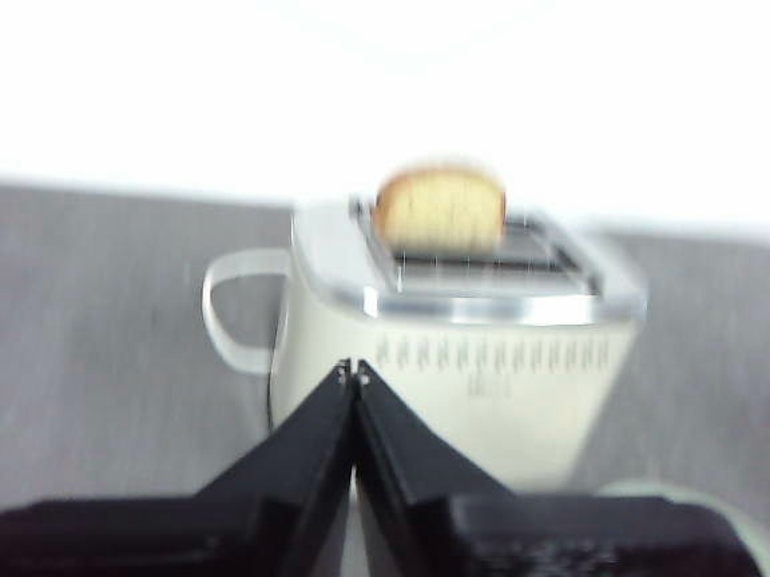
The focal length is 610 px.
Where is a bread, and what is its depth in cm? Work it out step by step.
Pixel: (432, 210)
Opposite edges: (373, 210), (504, 210)
Apparent size = 504 − 373 = 131 px
Physical size ≈ 10.1 cm
Depth = focal length × physical size ÷ apparent size = 610 × 10.1 ÷ 131 = 47.0 cm
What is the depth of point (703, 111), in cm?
95.7
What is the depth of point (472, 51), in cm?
83.5
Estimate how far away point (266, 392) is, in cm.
54.4
